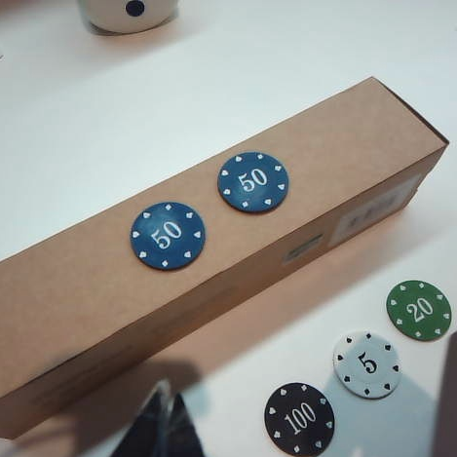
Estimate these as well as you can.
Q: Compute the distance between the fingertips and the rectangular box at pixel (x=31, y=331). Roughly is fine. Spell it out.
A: Thirteen centimetres
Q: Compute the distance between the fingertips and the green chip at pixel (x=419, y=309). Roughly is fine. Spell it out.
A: Twenty-three centimetres
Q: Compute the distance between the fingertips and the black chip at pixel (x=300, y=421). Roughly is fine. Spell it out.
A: Eighteen centimetres
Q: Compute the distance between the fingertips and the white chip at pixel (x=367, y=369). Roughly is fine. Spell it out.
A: Twenty centimetres
